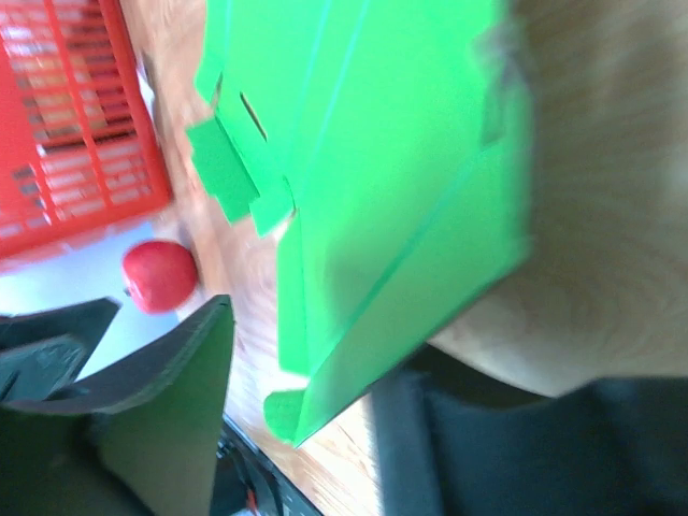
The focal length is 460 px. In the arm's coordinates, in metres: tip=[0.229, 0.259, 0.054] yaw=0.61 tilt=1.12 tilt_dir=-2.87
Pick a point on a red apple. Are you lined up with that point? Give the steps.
Red apple: at (160, 274)
Where the gripper would land if lowered vertically: (338, 291)
Error right in the picture ≈ -0.285 m
Error up in the picture ≈ -0.162 m, ignoring height (the point only appears above the landing spot because of the viewpoint)
Picture right, in the arm's axes = (cos(yaw), sin(yaw)) = (cos(0.61), sin(0.61)) = (0.820, 0.573)
Picture up, in the arm's axes = (-sin(yaw), cos(yaw)) = (-0.573, 0.820)
Move = error right × picture right + error up × picture up = -0.285 × (0.820, 0.573) + (-0.162) × (-0.573, 0.820) = (-0.141, -0.296) m
Goal = tip + move = (0.229, 0.259) + (-0.141, -0.296) = (0.088, -0.037) m
Length of the move = √((-0.141)² + (-0.296)²) = 0.328 m
Lined up (within 0.02 m)? 0.328 ≥ 0.02, so no
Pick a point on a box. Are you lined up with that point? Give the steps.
Box: at (384, 161)
Where the gripper would land if lowered vertically: (338, 291)
Error right in the picture ≈ 0.007 m
Error up in the picture ≈ 0.047 m
Picture right, in the arm's axes = (cos(yaw), sin(yaw)) = (cos(0.61), sin(0.61)) = (0.820, 0.573)
Picture up, in the arm's axes = (-sin(yaw), cos(yaw)) = (-0.573, 0.820)
Move = error right × picture right + error up × picture up = 0.007 × (0.820, 0.573) + 0.047 × (-0.573, 0.820) = (-0.021, 0.043) m
Goal = tip + move = (0.229, 0.259) + (-0.021, 0.043) = (0.208, 0.302) m
Length of the move = √((-0.021)² + 0.043²) = 0.048 m
Lined up (within 0.02 m)? 0.048 ≥ 0.02, so no
